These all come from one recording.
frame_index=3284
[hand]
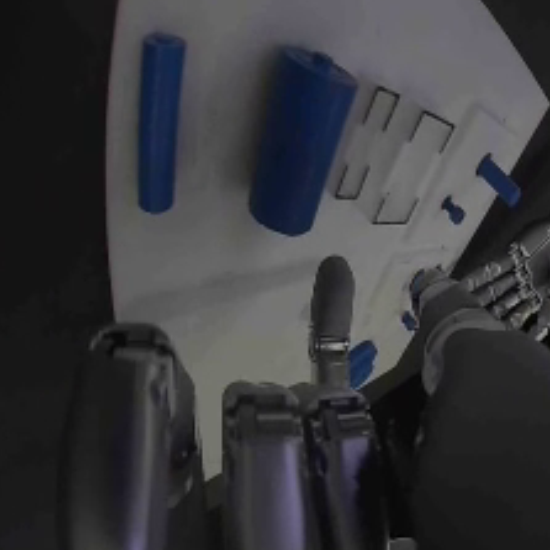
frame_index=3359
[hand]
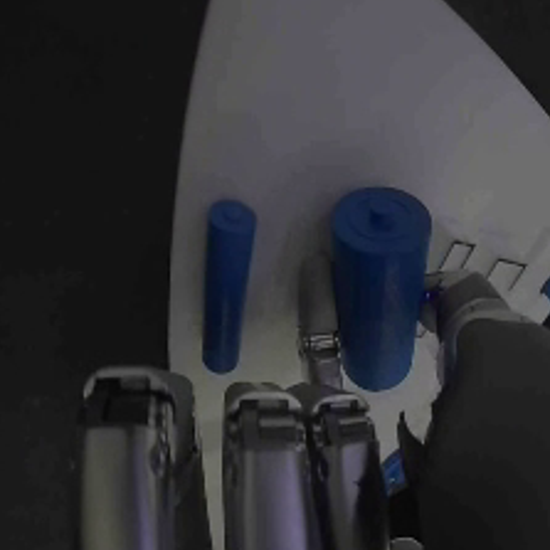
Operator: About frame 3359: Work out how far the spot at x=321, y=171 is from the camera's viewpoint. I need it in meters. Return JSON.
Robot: {"estimate_m": 0.112}
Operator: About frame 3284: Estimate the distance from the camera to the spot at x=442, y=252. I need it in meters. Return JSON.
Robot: {"estimate_m": 0.331}
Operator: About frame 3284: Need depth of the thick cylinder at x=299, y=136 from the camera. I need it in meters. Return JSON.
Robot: {"estimate_m": 0.129}
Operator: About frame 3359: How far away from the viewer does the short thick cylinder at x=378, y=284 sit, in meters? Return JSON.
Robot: {"estimate_m": 0.106}
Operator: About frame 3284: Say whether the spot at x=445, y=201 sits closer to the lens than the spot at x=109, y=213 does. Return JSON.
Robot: {"estimate": false}
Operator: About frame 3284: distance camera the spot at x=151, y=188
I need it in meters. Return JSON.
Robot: {"estimate_m": 0.121}
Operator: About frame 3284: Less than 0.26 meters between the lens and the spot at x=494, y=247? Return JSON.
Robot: {"estimate": false}
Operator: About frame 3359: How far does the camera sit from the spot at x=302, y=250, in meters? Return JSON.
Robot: {"estimate_m": 0.127}
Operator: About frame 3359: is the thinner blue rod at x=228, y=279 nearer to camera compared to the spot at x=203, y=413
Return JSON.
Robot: {"estimate": true}
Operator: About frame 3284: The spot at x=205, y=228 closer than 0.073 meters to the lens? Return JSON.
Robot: {"estimate": false}
